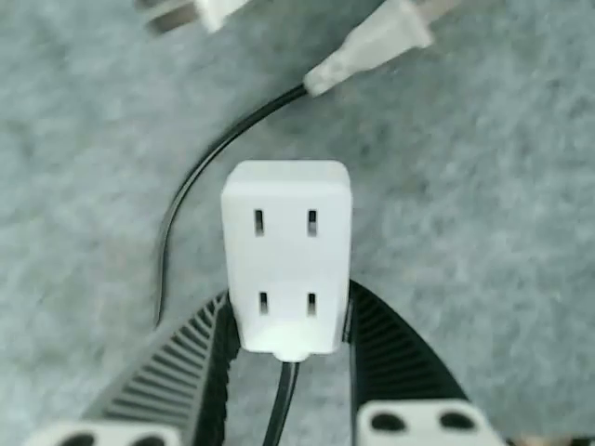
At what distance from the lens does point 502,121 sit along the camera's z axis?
0.12 m

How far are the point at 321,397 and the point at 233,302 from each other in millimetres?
136

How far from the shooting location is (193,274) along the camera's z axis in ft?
0.57

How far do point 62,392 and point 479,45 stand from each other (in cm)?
25.7

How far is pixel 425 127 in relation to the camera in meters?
0.13

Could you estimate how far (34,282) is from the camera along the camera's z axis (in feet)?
0.61

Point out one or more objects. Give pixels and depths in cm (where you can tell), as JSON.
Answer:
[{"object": "white outlet block", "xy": [285, 255], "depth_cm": 10.2}, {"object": "white plug", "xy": [376, 42]}]

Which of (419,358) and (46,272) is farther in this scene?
(46,272)

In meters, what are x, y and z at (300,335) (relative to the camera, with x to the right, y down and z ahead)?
(0.003, 0.032, 0.116)

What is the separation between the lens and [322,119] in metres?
0.13

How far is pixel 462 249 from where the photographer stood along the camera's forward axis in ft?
0.50

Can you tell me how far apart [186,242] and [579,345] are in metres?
0.17

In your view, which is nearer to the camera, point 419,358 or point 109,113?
point 419,358

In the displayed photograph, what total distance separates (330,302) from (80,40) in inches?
3.95

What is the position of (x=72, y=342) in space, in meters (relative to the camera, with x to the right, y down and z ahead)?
(-0.105, 0.060, 0.208)

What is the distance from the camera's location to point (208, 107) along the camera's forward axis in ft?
0.42

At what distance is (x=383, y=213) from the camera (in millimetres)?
147

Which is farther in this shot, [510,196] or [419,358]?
[510,196]
